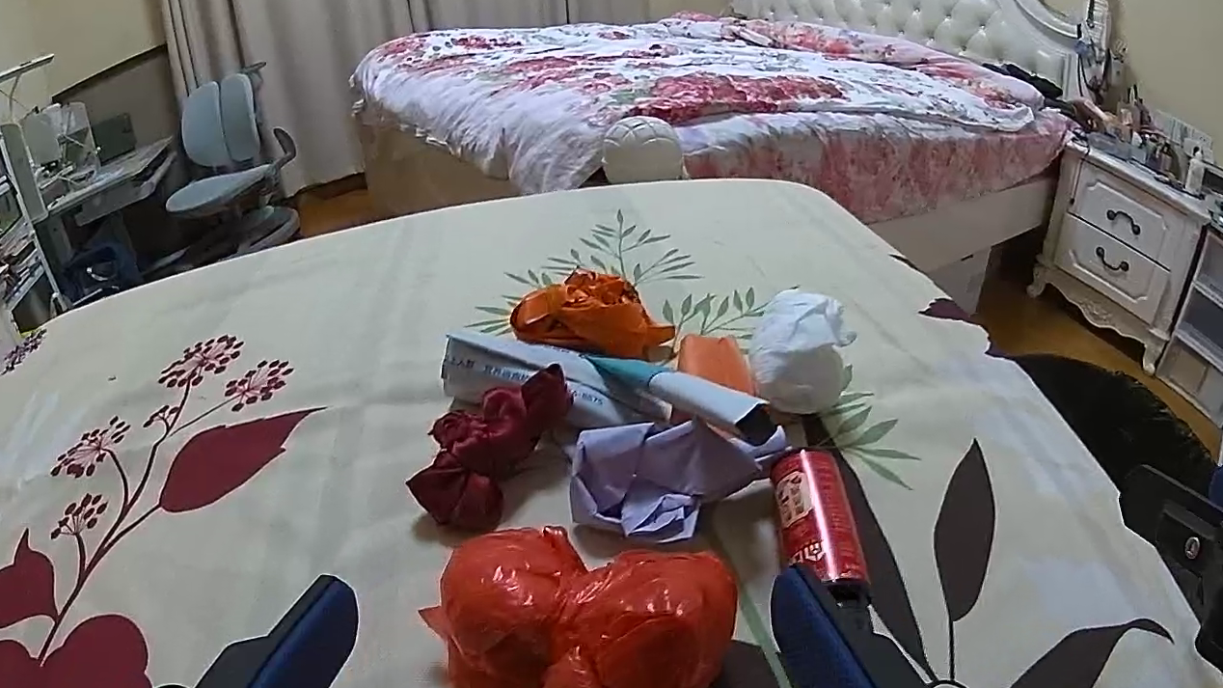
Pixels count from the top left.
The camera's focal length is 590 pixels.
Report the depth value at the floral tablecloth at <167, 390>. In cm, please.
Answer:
~28.5 cm
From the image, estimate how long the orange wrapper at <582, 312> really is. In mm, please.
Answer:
~67 mm
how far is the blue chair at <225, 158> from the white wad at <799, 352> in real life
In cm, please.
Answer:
~256.5 cm
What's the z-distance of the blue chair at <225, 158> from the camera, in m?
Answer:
~2.009 m
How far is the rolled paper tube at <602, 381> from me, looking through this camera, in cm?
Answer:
~22.4 cm
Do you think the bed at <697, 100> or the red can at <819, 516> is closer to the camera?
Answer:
the red can
